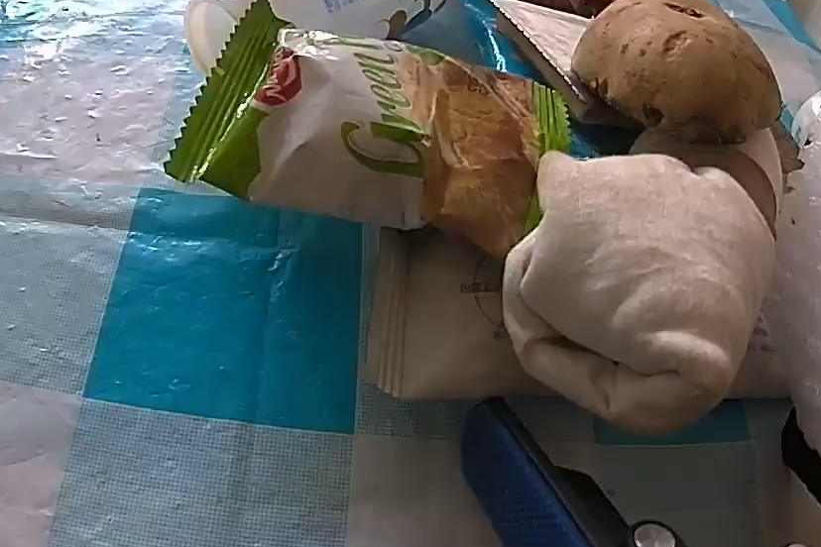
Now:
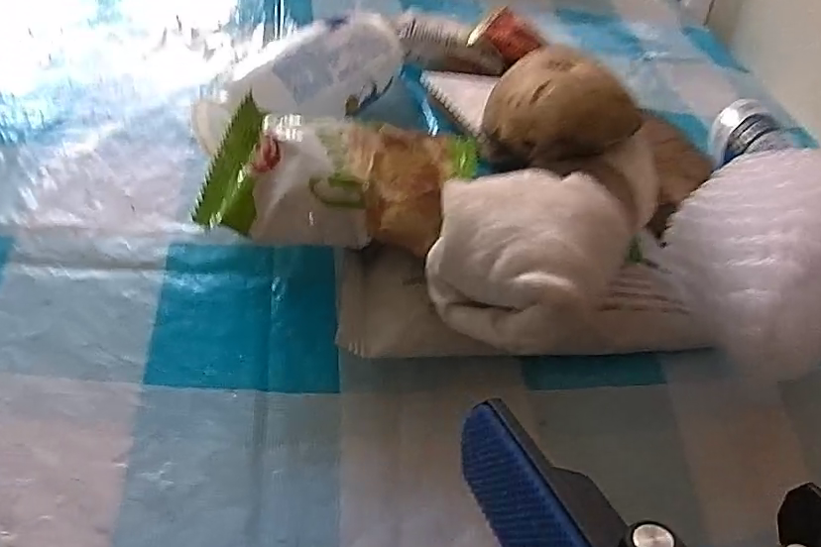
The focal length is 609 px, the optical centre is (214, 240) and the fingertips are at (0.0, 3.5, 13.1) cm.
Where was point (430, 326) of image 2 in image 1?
[493, 359]
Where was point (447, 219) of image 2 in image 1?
[549, 217]
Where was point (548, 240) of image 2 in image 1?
[703, 281]
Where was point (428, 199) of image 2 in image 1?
[507, 171]
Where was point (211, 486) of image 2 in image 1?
out of view
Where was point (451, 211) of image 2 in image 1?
[556, 206]
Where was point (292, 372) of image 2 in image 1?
[291, 397]
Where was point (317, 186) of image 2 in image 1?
[354, 135]
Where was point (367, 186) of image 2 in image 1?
[427, 144]
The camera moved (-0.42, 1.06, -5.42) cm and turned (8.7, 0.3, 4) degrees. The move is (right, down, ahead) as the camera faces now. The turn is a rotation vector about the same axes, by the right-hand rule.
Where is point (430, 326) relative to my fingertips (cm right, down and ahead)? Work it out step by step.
In image 1: (493, 359)
Lens distortion: large, but it mostly cancels out here
Without the rotation = (493, 359) rotated by (-8.7, -0.3, -4) degrees = (511, 437)
Shift in y = 437 - 326 = 111 px
Pixels from centre = 437 - 240 = 197 px
Depth = (focal length × move down - pixels from centre × move ahead) / shift = (609 × 1.06 - 197 × (-5.42)) / 111 = (645.54 - (-1067.74)) / 111 = 1713.28 / 111 = 15.4 cm
Right of the camera ≈ 5.8 cm
Down from the camera ≈ 2.3 cm
From the fingertips = (right, down, depth) - fingertips = (5.8, 2.3, 15.4) - (0.0, 3.5, 13.1) = (5.8, -1.2, 2.3) cm
Between the fingers? no
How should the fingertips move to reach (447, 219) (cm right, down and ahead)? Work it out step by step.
In image 1: (549, 217)
Lens distortion: too large to triangulate
Depth ≈ 13.8 cm
Right of the camera ≈ 5.6 cm
Down from the camera ≈ -0.5 cm
From the fingertips = (right, down, depth) - fingertips = (5.6, -0.5, 13.8) - (0.0, 3.5, 13.1) = (5.6, -4.0, 0.7) cm
Between the fingers? no
